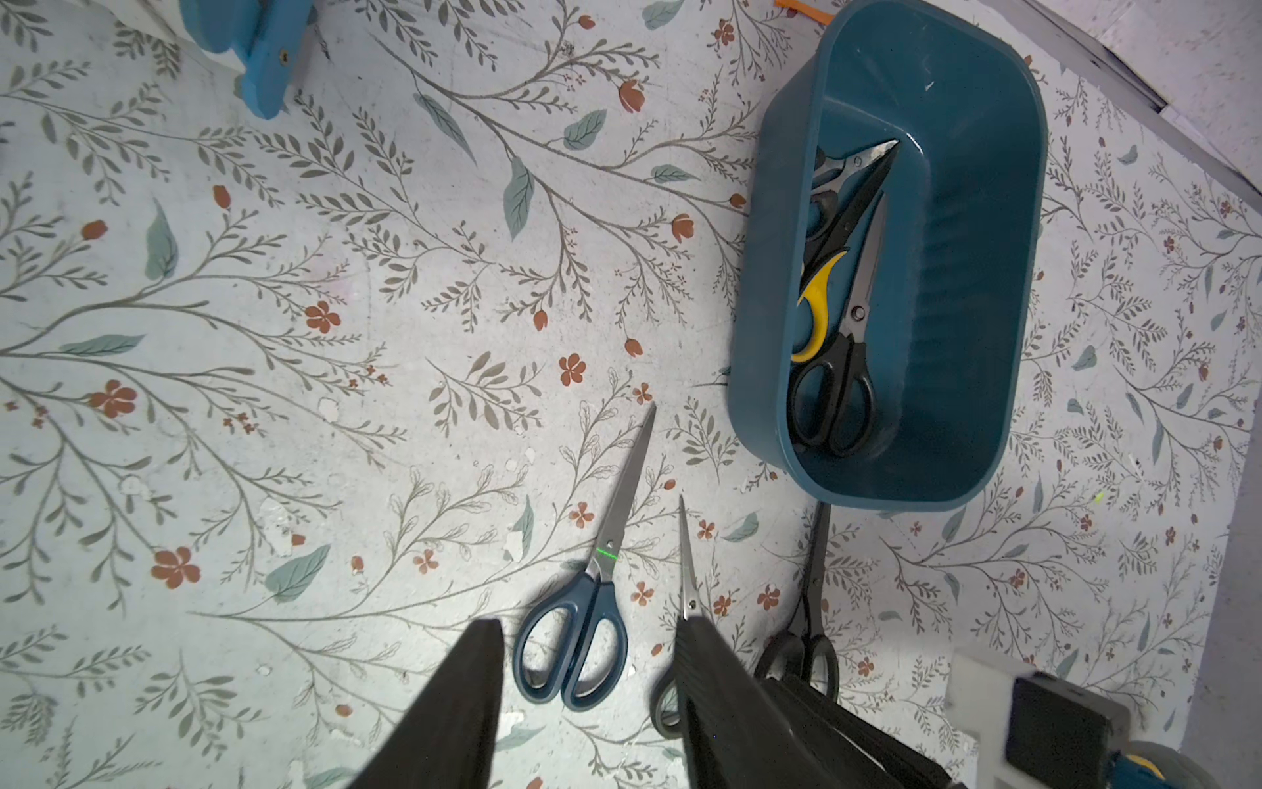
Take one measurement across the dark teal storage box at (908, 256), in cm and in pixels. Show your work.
Actual span ≈ 17.0 cm
Opposite edges: (746, 235), (1031, 273)
Span in the image = √((1031 − 746)² + (273 − 235)²) = 288 px
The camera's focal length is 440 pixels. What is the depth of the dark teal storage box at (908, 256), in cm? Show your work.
Distance = focal length × actual span / span in the image = 440 × 17.0 / 288 = 26.0 cm
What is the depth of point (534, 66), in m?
0.224
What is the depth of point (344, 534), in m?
0.214
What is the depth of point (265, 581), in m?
0.207
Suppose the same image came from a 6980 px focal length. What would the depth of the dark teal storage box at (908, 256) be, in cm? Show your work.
Distance = focal length × actual span / span in the image = 6980 × 17.0 / 288 = 412.0 cm
